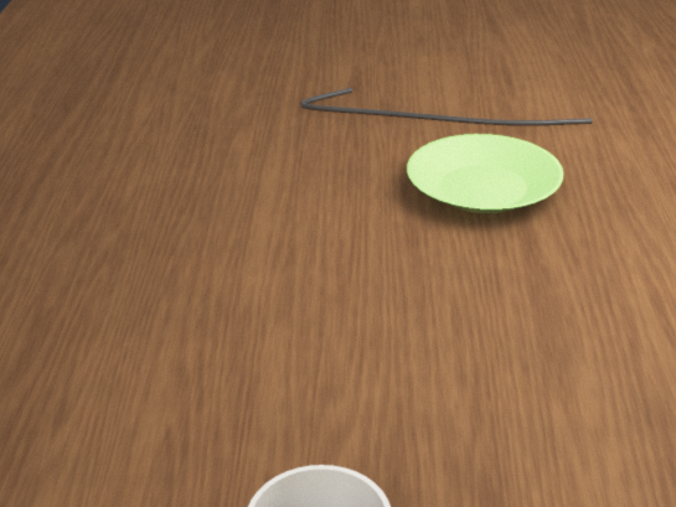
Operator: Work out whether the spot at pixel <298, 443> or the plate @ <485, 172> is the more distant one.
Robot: The plate @ <485, 172>
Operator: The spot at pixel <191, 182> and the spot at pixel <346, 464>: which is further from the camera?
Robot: The spot at pixel <191, 182>
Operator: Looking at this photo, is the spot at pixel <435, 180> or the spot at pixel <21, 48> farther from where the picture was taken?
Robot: The spot at pixel <21, 48>
